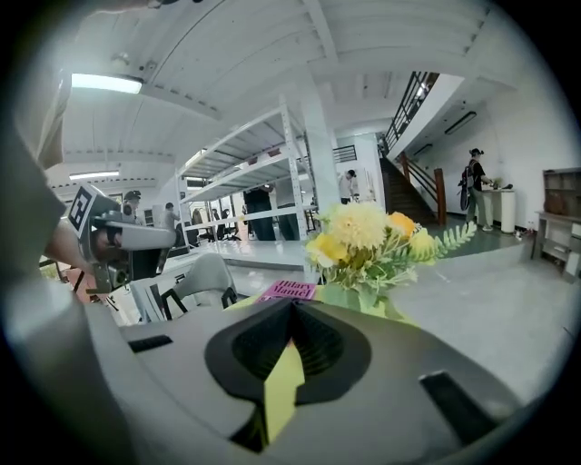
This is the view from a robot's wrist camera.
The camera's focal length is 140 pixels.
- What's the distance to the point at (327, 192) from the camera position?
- about 134.9 centimeters
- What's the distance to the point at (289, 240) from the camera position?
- about 201.5 centimeters
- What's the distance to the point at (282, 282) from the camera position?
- about 51.8 centimeters
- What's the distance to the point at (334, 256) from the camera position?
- about 14.7 centimeters
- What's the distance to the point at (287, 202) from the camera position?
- about 189.0 centimeters
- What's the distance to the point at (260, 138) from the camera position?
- about 135.5 centimeters
